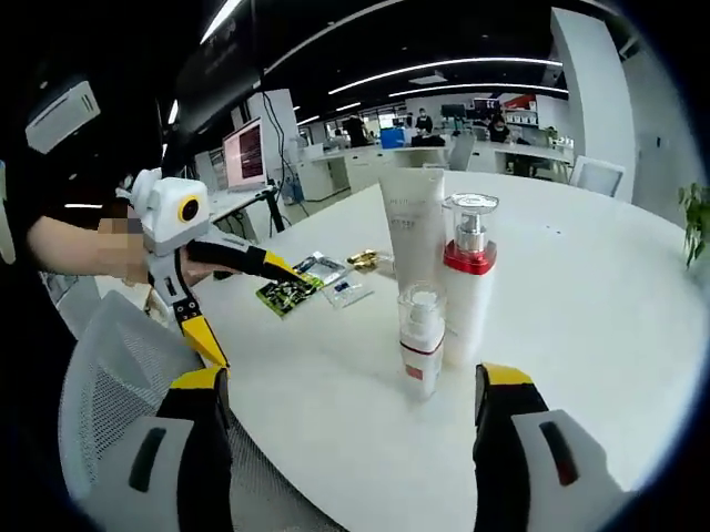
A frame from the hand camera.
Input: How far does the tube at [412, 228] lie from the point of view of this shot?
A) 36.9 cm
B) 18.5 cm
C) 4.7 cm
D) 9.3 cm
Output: B)
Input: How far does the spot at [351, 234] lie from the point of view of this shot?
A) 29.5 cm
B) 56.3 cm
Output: B)
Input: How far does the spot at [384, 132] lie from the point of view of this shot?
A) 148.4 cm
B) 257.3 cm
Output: B)
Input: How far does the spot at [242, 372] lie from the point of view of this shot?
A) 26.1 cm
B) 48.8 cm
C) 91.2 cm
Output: A)
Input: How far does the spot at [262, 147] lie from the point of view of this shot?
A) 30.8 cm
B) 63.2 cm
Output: B)
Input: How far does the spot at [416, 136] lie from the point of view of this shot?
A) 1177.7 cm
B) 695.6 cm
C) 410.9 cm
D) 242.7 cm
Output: D)
